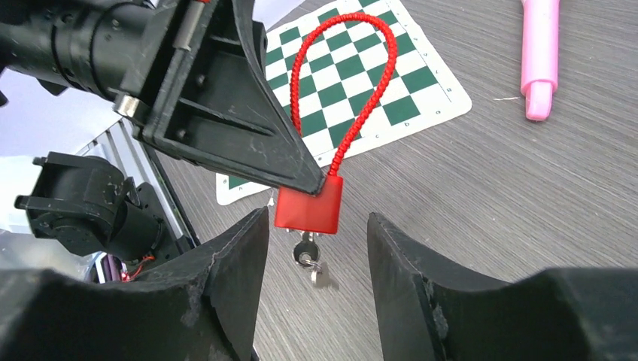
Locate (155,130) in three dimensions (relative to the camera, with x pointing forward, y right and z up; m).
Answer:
(0.151, -0.077, 0.024)

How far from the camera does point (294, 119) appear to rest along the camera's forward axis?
0.616 ft

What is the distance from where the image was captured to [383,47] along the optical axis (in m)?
0.466

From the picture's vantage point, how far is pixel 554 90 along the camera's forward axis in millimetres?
328

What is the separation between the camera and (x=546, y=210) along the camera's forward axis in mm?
288

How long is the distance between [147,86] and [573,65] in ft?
1.367

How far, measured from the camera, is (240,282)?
102mm

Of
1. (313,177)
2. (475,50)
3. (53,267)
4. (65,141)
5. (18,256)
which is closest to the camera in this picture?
(313,177)

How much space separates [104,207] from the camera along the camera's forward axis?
1.059 ft

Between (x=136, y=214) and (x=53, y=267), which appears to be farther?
(x=53, y=267)

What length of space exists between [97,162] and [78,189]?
0.037 metres

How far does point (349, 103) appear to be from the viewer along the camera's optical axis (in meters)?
0.434

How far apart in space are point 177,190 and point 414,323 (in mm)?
454

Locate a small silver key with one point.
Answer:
[307,253]

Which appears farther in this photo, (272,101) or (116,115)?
(116,115)

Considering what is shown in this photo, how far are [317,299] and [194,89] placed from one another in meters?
0.232

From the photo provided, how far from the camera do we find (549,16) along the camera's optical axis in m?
0.354

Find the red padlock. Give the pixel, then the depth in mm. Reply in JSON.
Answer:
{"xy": [308, 204], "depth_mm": 166}

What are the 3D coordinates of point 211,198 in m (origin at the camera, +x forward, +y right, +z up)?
(0.434, -0.147, -0.023)
